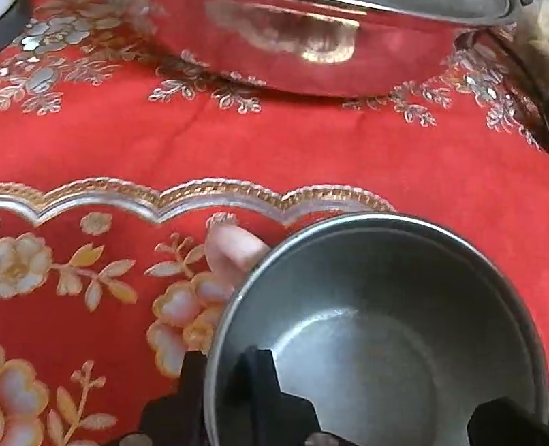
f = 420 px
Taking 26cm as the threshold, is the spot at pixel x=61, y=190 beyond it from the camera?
Nope.

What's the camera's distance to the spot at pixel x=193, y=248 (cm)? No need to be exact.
Approximately 16cm.

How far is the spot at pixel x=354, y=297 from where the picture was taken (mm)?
Approximately 140mm.

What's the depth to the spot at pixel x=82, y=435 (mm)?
Approximately 114mm.

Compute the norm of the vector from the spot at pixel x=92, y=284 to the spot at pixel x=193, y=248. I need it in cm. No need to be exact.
Approximately 4cm.

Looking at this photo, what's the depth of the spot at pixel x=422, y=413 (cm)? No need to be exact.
Approximately 13cm.

